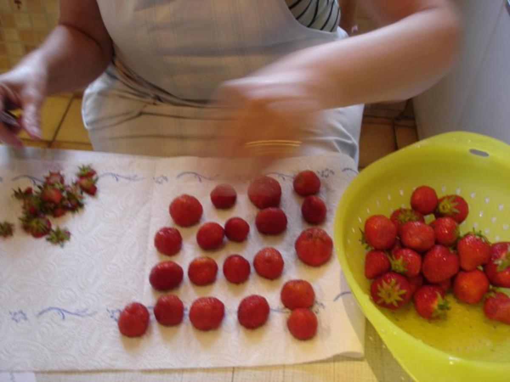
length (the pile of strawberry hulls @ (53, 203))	112 millimeters
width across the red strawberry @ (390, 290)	38 millimeters
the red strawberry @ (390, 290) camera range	748 millimeters
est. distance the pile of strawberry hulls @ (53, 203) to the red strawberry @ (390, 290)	364 millimeters
